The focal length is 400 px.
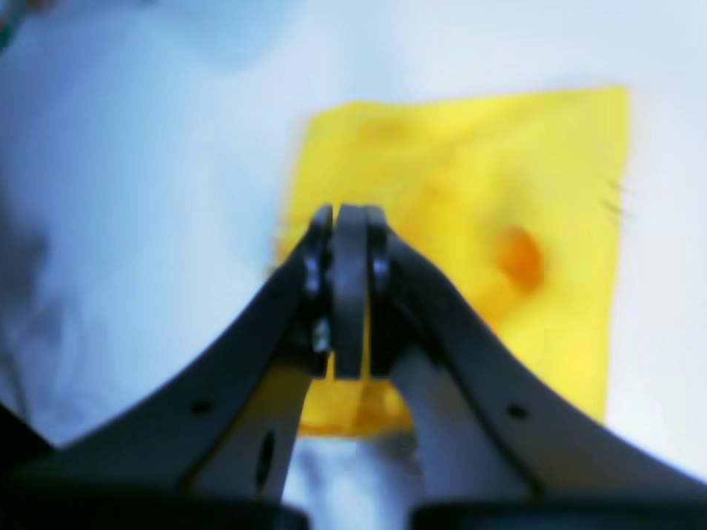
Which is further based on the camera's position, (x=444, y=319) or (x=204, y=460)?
(x=444, y=319)

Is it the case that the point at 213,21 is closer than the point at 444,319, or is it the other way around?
the point at 444,319

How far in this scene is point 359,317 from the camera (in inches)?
3.56

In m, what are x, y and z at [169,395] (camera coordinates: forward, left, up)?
(0.061, 0.028, -0.020)

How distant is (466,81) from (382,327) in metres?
0.22

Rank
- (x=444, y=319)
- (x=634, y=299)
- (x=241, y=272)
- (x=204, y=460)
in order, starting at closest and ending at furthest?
(x=204, y=460) < (x=444, y=319) < (x=634, y=299) < (x=241, y=272)

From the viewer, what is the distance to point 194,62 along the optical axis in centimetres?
34.6

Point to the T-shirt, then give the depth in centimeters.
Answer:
[473,221], 24.5 centimeters

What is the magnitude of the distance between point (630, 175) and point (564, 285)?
70 mm

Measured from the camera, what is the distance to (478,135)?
25.1 cm

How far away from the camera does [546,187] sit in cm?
23.3

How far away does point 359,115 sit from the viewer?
0.918 feet

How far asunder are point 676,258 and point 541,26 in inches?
6.21

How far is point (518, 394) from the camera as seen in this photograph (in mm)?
61

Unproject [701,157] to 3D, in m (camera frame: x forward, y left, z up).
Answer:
(0.209, -0.183, 0.056)

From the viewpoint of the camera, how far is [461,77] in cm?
26.3

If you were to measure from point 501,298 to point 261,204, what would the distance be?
0.588ft

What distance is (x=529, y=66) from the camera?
0.25 metres
